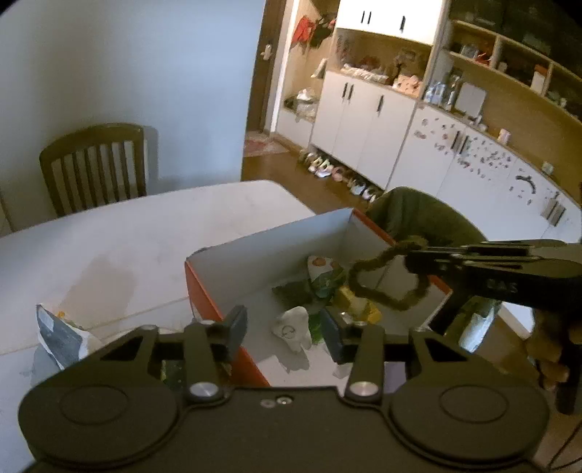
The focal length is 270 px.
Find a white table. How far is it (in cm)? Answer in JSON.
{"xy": [146, 226], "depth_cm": 47.0}
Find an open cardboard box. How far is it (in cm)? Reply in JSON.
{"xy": [226, 255], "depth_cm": 32.3}
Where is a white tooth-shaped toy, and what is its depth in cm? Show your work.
Position in the image: (293, 328)
Endpoints: (281, 314), (312, 342)
Span in pixels = √((312 − 281)² + (342 − 314)²) = 42 px
Actual span ≈ 5.5 cm
Distance from the camera = focal length × actual span / span in pixels = 270 × 5.5 / 42 = 35.4 cm
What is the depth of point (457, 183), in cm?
153.9
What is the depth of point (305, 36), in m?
2.283
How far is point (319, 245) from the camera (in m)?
0.437
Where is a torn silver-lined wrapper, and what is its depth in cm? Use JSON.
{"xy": [60, 335], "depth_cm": 22.9}
